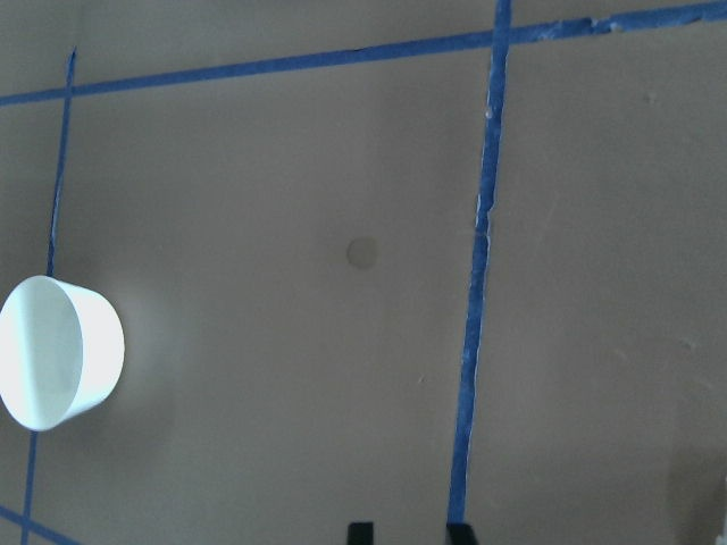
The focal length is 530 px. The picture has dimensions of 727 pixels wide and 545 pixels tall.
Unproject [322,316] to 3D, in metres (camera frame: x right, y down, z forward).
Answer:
(-0.029, 0.031, 0.356)

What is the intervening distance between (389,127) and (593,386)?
0.646 ft

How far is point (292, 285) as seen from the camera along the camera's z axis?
36.8 centimetres

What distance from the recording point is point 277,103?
1.248ft

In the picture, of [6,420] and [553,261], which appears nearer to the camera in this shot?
[553,261]

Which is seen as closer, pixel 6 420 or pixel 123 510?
pixel 123 510

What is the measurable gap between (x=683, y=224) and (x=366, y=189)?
182mm

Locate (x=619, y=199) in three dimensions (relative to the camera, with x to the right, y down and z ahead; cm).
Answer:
(13.5, -3.8, 27.9)

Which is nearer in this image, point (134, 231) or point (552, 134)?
point (552, 134)

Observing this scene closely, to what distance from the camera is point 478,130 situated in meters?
0.31

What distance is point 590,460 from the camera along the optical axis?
279 mm

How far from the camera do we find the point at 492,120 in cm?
31.1

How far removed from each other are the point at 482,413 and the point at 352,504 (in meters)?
0.11

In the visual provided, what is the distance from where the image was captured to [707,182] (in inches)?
10.31

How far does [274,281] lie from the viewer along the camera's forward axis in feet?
1.23

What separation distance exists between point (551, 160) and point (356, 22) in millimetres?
164

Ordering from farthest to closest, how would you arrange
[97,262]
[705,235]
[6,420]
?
[6,420]
[97,262]
[705,235]

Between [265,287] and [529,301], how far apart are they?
0.18 metres

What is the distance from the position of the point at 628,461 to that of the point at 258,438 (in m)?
0.24

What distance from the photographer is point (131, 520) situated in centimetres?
42.6

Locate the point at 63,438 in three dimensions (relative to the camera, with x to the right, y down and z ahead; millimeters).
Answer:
(-270, 151, 469)

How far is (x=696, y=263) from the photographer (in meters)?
0.26

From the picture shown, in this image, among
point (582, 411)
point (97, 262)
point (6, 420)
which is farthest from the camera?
point (6, 420)
